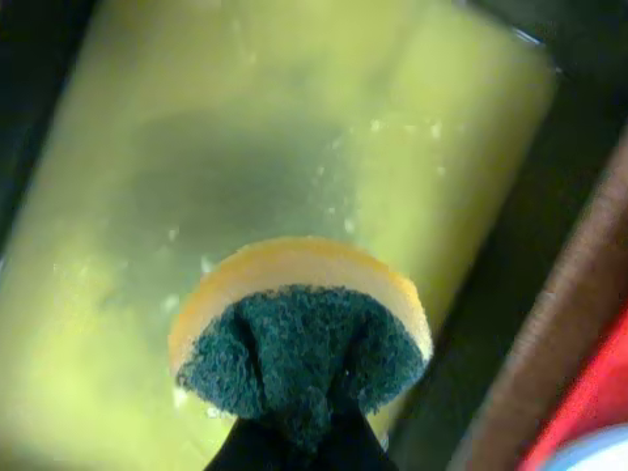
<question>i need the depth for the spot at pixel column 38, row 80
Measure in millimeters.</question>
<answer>137 millimeters</answer>
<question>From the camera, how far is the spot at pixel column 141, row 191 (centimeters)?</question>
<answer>15.9 centimeters</answer>
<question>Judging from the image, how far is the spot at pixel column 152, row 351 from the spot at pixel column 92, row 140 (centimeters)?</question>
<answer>8.4 centimeters</answer>
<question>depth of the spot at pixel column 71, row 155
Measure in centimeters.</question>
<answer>15.3 centimeters</answer>
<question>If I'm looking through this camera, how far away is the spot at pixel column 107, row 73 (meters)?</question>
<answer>0.151 meters</answer>
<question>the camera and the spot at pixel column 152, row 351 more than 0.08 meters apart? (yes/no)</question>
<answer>yes</answer>
